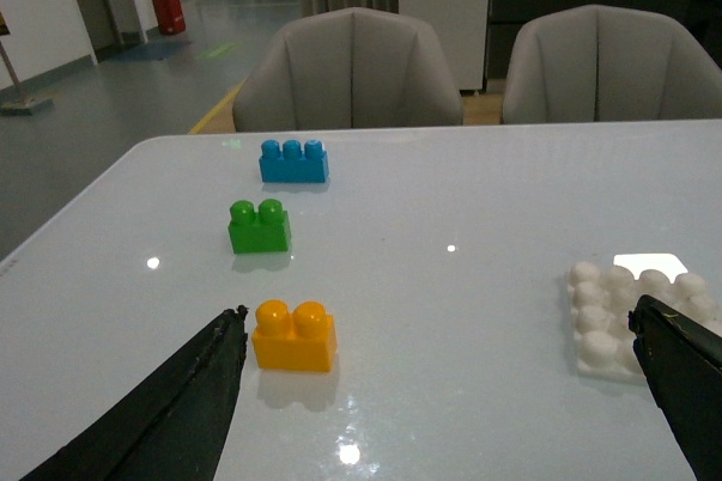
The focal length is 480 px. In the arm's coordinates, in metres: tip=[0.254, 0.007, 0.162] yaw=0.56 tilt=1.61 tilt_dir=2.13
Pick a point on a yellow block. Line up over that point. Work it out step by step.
Yellow block: pixel (293, 342)
Spot straight below the gripper: below the picture
Gap right in the picture ≈ -0.077 m
Gap up in the picture ≈ 0.210 m
Picture right, in the arm's axes = (cos(yaw), sin(yaw)) = (cos(0.56), sin(0.56)) = (0.847, 0.531)
Picture up, in the arm's axes = (-sin(yaw), cos(yaw)) = (-0.531, 0.847)
Move = gap right · picture right + gap up · picture up = -0.077 · (0.847, 0.531) + 0.210 · (-0.531, 0.847) = (-0.177, 0.137) m
Goal = tip + move = (0.254, 0.007) + (-0.177, 0.137) = (0.077, 0.144) m
Length of the move = √((-0.177)² + 0.137²) = 0.224 m
Lined up before the move (within 0.02 m)? 0.224 ≥ 0.02, so no
